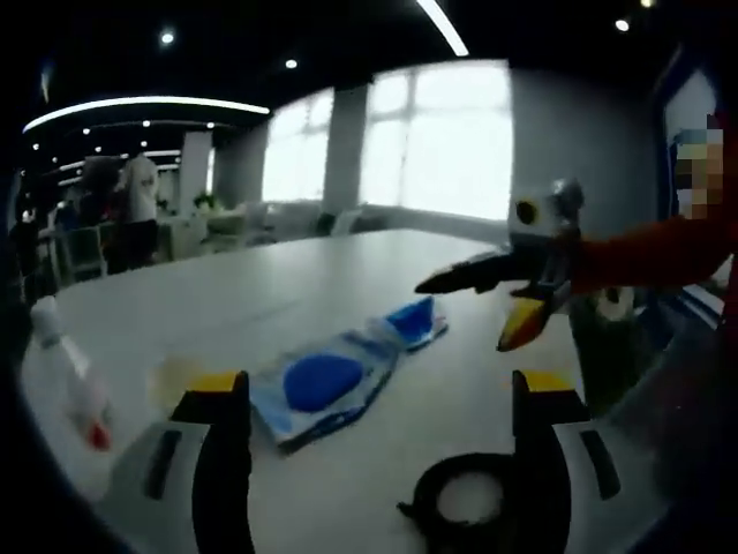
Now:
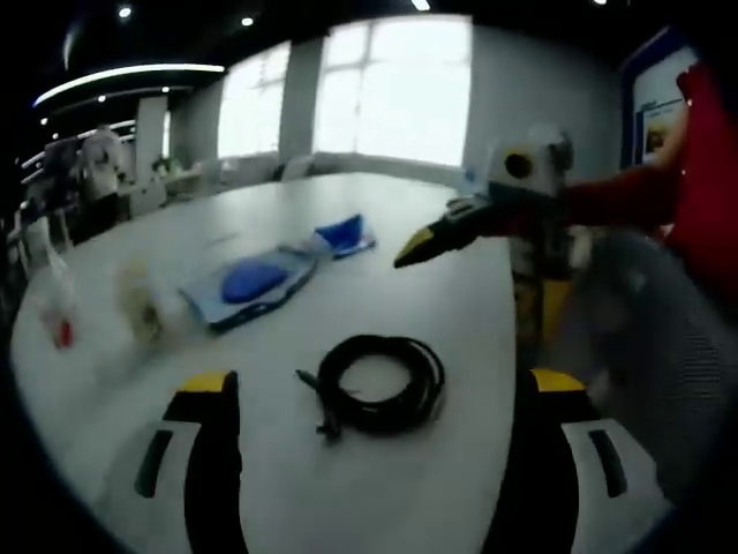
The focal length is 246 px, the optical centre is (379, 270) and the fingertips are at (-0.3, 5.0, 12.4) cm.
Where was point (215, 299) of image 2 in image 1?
[281, 404]
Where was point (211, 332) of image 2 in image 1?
[280, 450]
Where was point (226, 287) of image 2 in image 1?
[294, 389]
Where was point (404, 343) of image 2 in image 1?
[497, 460]
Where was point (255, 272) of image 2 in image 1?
[326, 370]
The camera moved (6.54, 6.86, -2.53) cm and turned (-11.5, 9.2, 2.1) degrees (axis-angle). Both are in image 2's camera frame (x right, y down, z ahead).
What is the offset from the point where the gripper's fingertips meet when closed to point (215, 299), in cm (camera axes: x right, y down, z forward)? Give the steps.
Match in image 1: (281, 404)
Lens distortion: too large to triangulate
Estimated depth: about 25.4 cm
Right of the camera: about -20.4 cm
Down from the camera: about 3.6 cm
From the fingertips = (right, down, depth) - fingertips = (-20.4, 3.6, 25.4) - (-0.3, 5.0, 12.4) = (-20.1, -1.4, 13.0) cm
Would closing now pinch that exact spot? no
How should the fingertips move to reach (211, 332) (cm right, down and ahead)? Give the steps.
Match in image 1: (280, 450)
Lens distortion: too large to triangulate
Estimated depth: about 21.8 cm
Right of the camera: about -18.5 cm
Down from the camera: about 6.9 cm
From the fingertips = (right, down, depth) - fingertips = (-18.5, 6.9, 21.8) - (-0.3, 5.0, 12.4) = (-18.2, 1.9, 9.4) cm
Would closing now pinch that exact spot? no
